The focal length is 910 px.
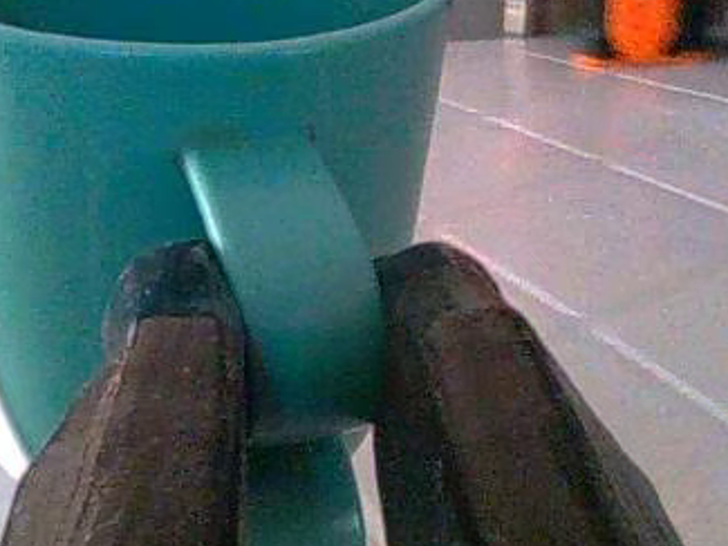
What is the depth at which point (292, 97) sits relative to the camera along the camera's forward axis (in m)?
0.10

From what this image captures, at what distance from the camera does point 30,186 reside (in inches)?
4.08

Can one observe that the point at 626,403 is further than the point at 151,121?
Yes

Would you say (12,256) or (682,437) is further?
(682,437)

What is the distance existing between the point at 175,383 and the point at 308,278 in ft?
0.07

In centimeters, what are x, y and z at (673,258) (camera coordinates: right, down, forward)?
(11.4, -0.6, 35.7)

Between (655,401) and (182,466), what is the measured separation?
9.18 inches

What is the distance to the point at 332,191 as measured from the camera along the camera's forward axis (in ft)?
0.32

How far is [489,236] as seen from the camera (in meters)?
0.39

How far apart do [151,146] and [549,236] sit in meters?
0.30

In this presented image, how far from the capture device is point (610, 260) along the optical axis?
35.8cm

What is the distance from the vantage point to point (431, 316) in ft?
0.27

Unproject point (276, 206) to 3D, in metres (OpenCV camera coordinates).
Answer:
(-0.009, -0.007, 0.093)

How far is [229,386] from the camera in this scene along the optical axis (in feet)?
0.24

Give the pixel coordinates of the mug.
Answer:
[184, 121]

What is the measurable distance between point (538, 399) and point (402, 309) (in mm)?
17

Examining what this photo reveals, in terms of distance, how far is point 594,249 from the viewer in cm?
37.0

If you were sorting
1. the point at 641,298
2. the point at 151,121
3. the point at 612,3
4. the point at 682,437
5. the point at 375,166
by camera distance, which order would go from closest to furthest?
the point at 151,121
the point at 375,166
the point at 682,437
the point at 641,298
the point at 612,3
